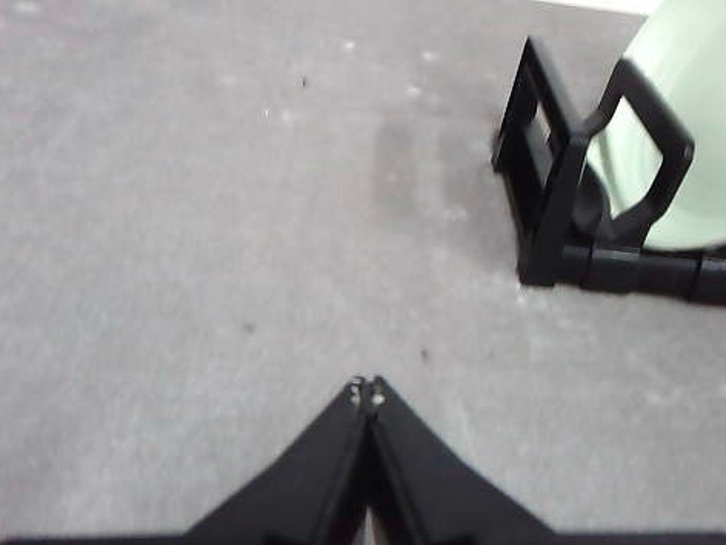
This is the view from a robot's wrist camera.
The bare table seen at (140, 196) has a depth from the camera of 13.8 inches.
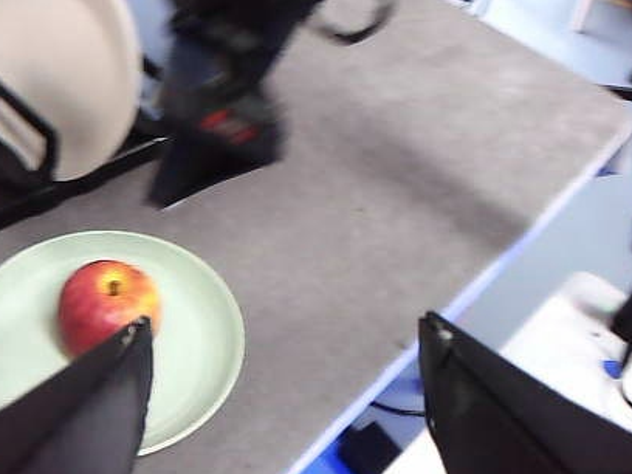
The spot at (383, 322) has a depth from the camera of 24.5 inches.
